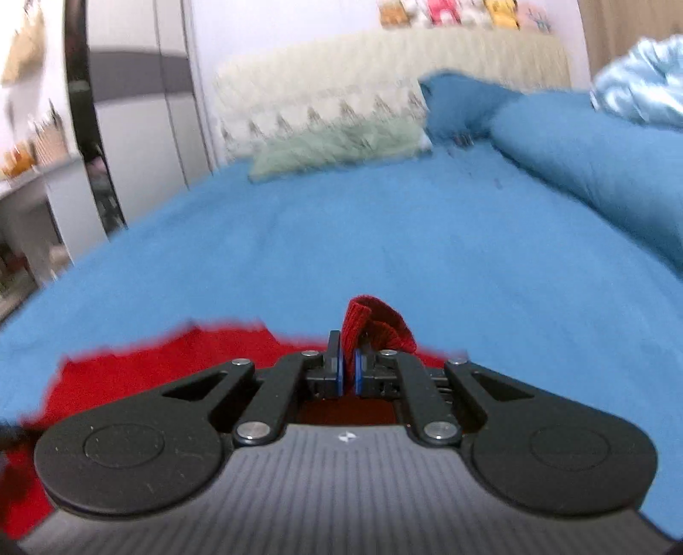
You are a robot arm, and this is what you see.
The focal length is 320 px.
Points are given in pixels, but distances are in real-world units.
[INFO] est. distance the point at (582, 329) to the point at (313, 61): 145 cm.
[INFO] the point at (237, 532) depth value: 3 cm.
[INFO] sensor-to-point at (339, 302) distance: 36 cm.
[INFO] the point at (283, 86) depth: 126 cm.
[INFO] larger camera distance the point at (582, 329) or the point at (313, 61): The point at (313, 61).
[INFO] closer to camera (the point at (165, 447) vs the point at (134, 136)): The point at (165, 447).
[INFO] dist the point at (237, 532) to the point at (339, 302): 33 cm.
